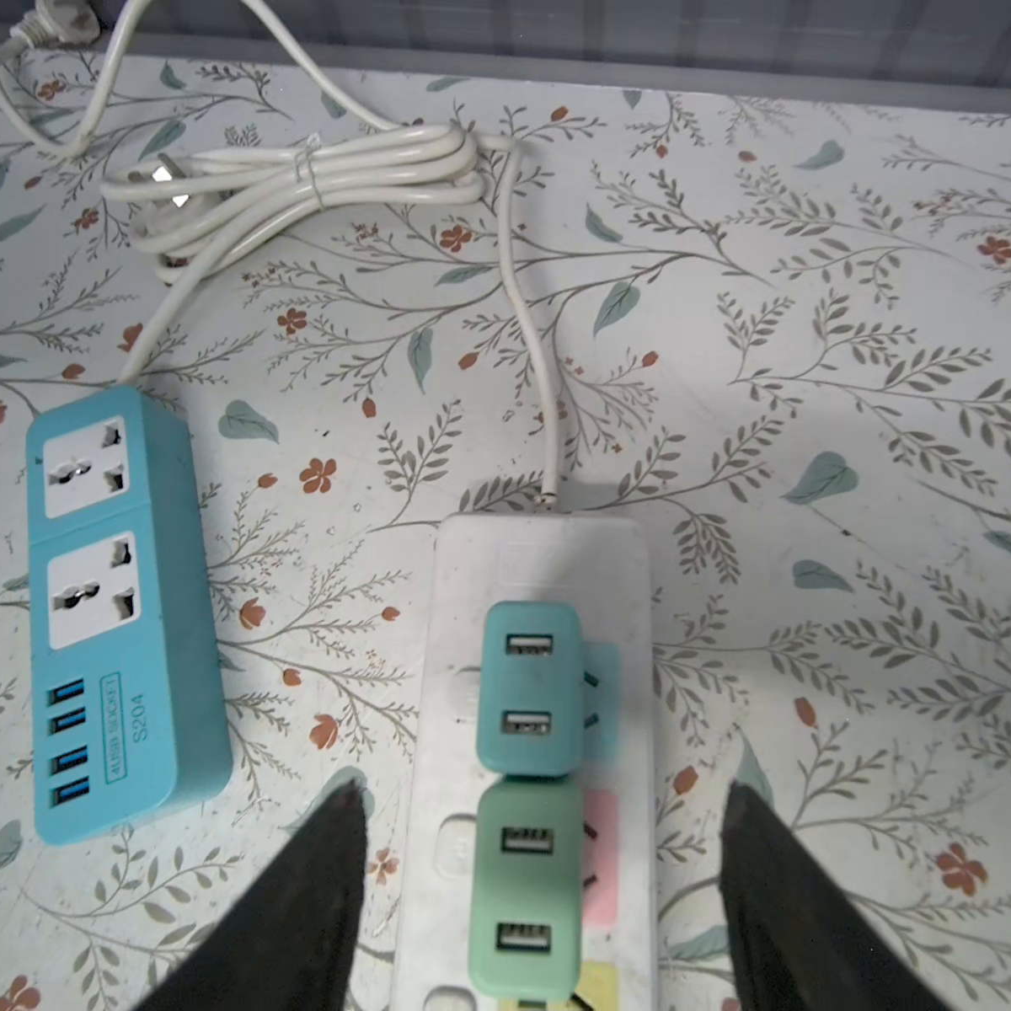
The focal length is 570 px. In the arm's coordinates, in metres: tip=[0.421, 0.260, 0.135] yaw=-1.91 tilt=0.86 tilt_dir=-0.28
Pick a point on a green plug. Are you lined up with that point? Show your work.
Green plug: at (526, 885)
Where the gripper would land if it went straight down: (553, 793)
Error right in the image ≈ -0.006 m
Error up in the image ≈ -0.018 m
Image right, in the arm's axes = (cos(yaw), sin(yaw)) = (cos(-1.91), sin(-1.91)) = (-0.333, -0.943)
Image up, in the arm's axes = (-sin(yaw), cos(yaw)) = (0.943, -0.333)
Move = error right × image right + error up × image up = -0.006 × (-0.333, -0.943) + (-0.018) × (0.943, -0.333) = (-0.015, 0.012) m
New position = tip + move = (0.421, 0.260) + (-0.015, 0.012) = (0.406, 0.272) m
Length of the move = √((-0.015)² + 0.012²) = 0.019 m
Lined up (within 0.02 m)? 0.019 < 0.02, so yes
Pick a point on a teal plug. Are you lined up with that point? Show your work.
Teal plug: at (526, 692)
Where the gripper would land if it went straight down: (553, 793)
Error right in the image ≈ -0.006 m
Error up in the image ≈ 0.022 m
Image right, in the arm's axes = (cos(yaw), sin(yaw)) = (cos(-1.91), sin(-1.91)) = (-0.333, -0.943)
Image up, in the arm's axes = (-sin(yaw), cos(yaw)) = (0.943, -0.333)
Move = error right × image right + error up × image up = -0.006 × (-0.333, -0.943) + 0.022 × (0.943, -0.333) = (0.023, -0.002) m
New position = tip + move = (0.421, 0.260) + (0.023, -0.002) = (0.444, 0.258) m
Length of the move = √(0.023² + (-0.002)²) = 0.023 m
Lined up (within 0.02 m)? 0.023 ≥ 0.02, so no
